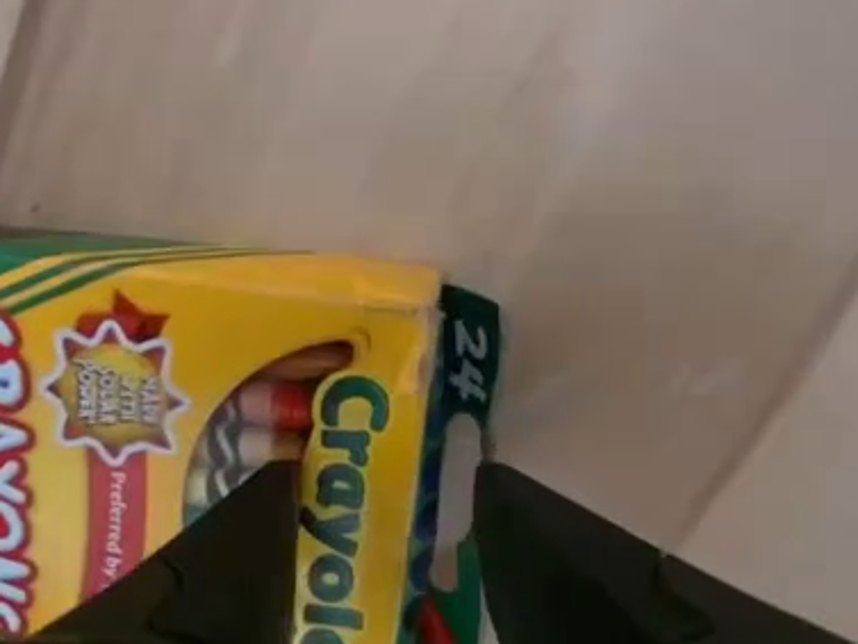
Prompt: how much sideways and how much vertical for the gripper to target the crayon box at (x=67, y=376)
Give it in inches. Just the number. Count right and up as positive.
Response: -1.8, 0.8

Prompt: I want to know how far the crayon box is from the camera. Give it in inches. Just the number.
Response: 4.1

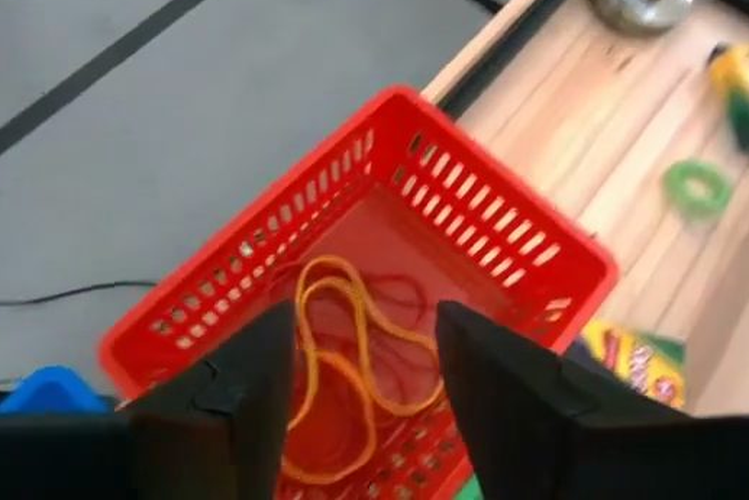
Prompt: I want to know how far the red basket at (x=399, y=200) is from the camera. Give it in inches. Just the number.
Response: 9.0

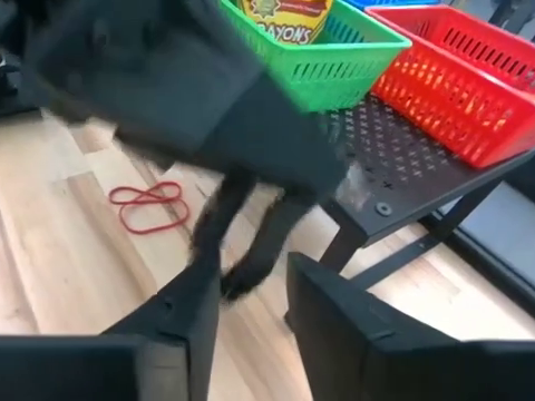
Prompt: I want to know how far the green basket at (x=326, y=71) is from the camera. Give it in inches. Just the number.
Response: 9.1

